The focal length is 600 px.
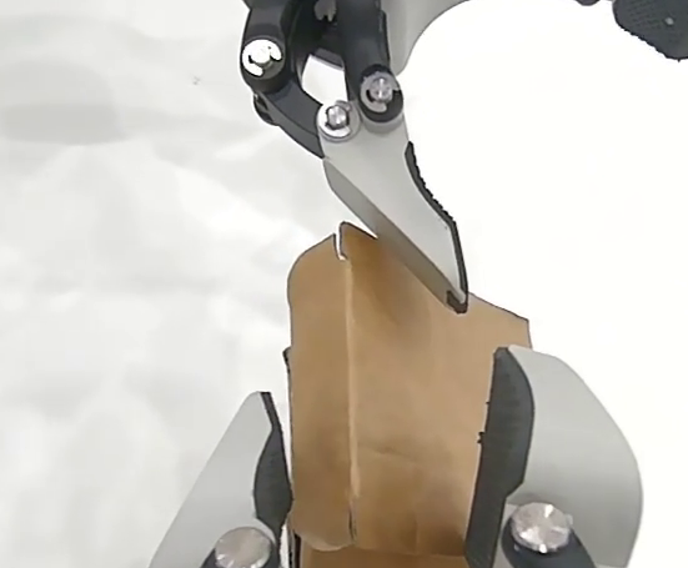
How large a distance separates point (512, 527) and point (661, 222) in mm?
309

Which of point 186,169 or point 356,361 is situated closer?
point 356,361

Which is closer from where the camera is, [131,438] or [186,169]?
[131,438]

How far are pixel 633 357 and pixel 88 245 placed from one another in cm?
27.9

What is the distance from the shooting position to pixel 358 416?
5.30 inches

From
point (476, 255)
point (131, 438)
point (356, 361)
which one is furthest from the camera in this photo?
point (476, 255)

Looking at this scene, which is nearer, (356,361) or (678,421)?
(356,361)

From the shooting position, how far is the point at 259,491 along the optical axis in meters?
0.095

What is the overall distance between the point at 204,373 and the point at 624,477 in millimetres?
225

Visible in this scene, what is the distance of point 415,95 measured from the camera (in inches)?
15.03

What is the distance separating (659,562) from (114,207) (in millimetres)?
314

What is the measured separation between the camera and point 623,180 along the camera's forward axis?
1.154 ft

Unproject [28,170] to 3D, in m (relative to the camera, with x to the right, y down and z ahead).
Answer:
(-0.169, -0.057, 0.341)

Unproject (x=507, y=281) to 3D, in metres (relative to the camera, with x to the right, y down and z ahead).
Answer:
(0.082, 0.001, 0.312)

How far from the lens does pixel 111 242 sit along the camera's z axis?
1.044 ft

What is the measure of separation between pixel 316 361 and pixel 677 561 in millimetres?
202

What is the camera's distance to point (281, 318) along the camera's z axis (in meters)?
0.298

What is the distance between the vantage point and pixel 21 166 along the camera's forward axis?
34.3cm

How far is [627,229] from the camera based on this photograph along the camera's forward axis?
332mm

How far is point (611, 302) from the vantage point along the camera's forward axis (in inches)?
12.03

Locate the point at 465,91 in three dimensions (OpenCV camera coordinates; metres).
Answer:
(0.072, -0.116, 0.385)

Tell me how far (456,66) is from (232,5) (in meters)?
0.150

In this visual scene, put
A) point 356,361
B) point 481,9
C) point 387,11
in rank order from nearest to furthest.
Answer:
point 356,361
point 387,11
point 481,9
